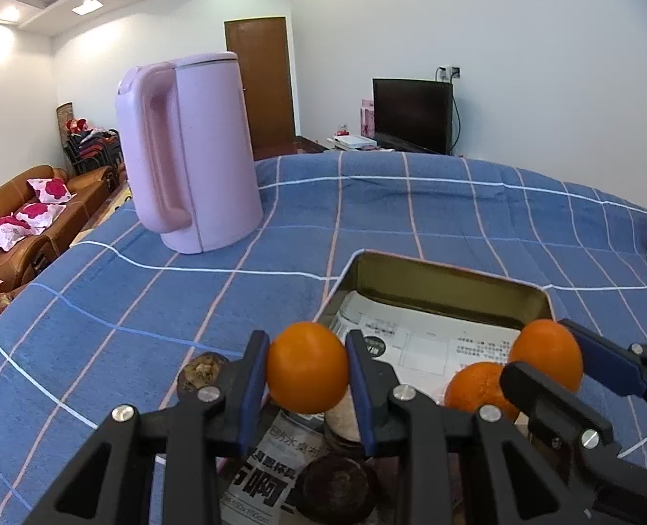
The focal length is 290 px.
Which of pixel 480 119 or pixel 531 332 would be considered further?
pixel 480 119

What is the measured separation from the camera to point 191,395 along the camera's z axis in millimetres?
72

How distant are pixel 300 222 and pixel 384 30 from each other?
2221 millimetres

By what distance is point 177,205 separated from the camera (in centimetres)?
26.4

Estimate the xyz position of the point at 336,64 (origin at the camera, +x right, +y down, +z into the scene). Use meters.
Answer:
(0.160, -2.054, 2.497)

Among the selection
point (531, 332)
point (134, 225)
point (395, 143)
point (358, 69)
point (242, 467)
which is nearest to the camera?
point (531, 332)

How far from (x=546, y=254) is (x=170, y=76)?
44.3 centimetres

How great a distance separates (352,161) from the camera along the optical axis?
14.78 inches

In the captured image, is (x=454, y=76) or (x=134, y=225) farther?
(x=454, y=76)

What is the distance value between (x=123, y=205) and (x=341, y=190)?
1.131 feet

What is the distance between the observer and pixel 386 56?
5.828ft

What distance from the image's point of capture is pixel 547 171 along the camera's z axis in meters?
0.99

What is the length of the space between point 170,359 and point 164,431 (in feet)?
0.45

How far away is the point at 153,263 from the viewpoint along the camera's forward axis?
28.5 cm

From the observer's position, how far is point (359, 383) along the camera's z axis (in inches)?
3.38

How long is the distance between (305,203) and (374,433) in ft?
1.10

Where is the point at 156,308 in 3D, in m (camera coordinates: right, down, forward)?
(-0.148, 0.041, 0.224)

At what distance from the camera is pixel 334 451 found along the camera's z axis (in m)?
0.12

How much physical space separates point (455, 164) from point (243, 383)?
1.264 ft

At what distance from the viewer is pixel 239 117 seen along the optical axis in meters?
0.28

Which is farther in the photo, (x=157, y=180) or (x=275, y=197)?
(x=275, y=197)

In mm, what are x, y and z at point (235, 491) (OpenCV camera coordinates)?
(-40, 110, 102)

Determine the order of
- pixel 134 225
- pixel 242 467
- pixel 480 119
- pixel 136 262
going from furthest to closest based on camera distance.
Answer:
pixel 480 119 → pixel 134 225 → pixel 136 262 → pixel 242 467
